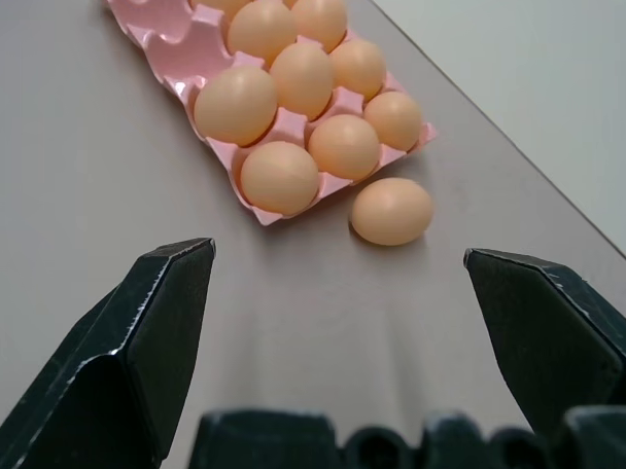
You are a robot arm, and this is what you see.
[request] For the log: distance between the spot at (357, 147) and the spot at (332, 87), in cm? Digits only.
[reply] 5.0
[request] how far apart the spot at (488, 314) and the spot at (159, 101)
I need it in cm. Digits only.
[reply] 23.5
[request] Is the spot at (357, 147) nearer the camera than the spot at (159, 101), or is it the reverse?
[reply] spot at (357, 147)
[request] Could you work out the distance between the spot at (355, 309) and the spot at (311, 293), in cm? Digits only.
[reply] 2.3
